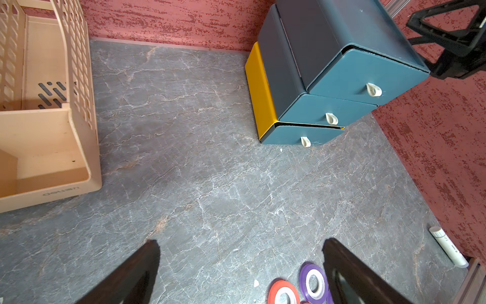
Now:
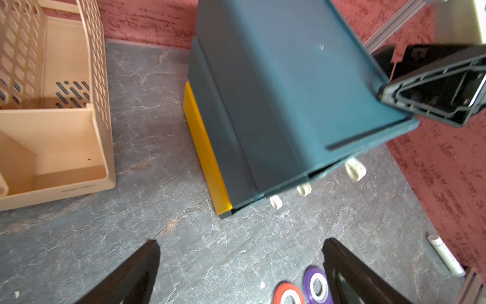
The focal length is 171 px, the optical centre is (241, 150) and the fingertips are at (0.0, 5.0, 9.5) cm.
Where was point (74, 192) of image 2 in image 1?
[57, 195]
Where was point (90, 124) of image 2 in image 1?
[67, 124]
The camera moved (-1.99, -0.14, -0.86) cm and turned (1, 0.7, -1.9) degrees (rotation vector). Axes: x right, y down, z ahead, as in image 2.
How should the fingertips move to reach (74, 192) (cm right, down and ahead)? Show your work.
Same point in image 1: (57, 195)
Lens distortion: small
With the camera's turn undone = (57, 195) rotated by (-1, -0.7, 1.9) degrees = (50, 193)
Disparity in x = 50 - 74 = -24 px
Pixels from centre = 50 - 241 = -191 px
Depth = (focal length * move right - pixels from centre * move ahead) / disparity = (171 * (-1.99) - (-191) * (-0.86)) / (-24) = (-340.29 - 164.26) / (-24) = -504.55 / (-24) = 21.0 cm
Right of the camera: about -20.6 cm
Down from the camera: about 4.8 cm
Offset = (right, down, depth) - fingertips = (-20.6, 4.8, 21.0) - (0.0, 5.0, 9.5) = (-20.6, -0.2, 11.5) cm
Between the fingers? no
